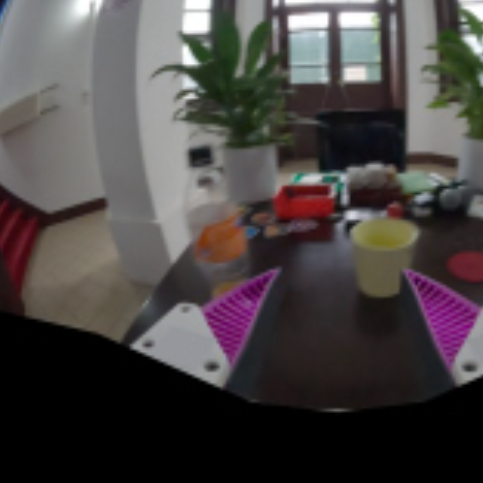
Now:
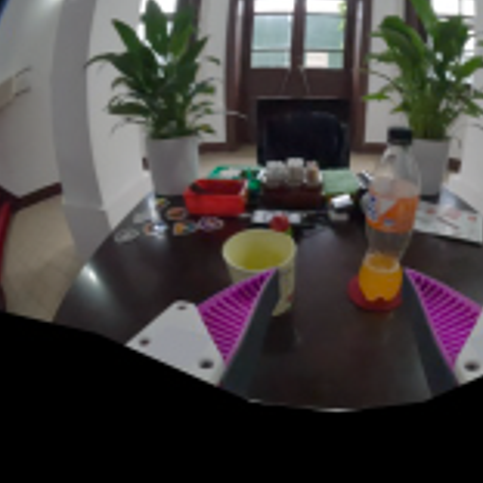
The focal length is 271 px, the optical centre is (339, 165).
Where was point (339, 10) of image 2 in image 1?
[372, 23]
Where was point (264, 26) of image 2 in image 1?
[300, 42]
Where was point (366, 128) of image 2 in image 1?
[409, 138]
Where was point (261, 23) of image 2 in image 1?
[297, 40]
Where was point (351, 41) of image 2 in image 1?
[387, 54]
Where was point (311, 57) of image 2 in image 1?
[349, 71]
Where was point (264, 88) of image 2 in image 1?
[305, 103]
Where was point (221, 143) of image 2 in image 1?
hidden
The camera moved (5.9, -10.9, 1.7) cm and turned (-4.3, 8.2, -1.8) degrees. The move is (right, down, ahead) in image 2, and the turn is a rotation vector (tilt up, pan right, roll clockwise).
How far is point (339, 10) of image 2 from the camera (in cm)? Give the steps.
In image 1: (372, 23)
Lens distortion: too large to triangulate
Depth by eye ≈ 338.5 cm
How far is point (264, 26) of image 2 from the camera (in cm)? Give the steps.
In image 1: (300, 42)
Lens distortion: too large to triangulate
Depth by eye ≈ 335.9 cm
